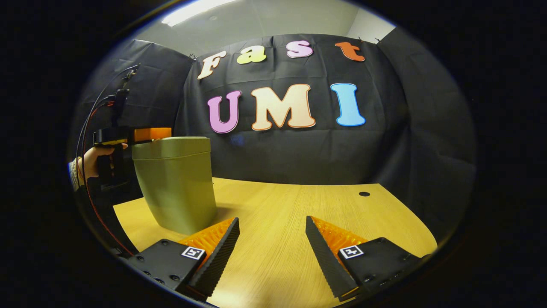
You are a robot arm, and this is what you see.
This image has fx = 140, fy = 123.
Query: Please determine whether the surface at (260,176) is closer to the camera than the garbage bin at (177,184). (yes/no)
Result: No.
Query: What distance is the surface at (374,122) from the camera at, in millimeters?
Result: About 561 mm.
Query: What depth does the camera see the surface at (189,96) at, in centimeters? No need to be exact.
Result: About 88 cm.
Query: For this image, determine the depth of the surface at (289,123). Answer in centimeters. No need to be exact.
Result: About 71 cm.
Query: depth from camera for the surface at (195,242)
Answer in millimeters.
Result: About 79 mm.
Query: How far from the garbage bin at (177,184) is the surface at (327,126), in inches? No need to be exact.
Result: About 27 in.
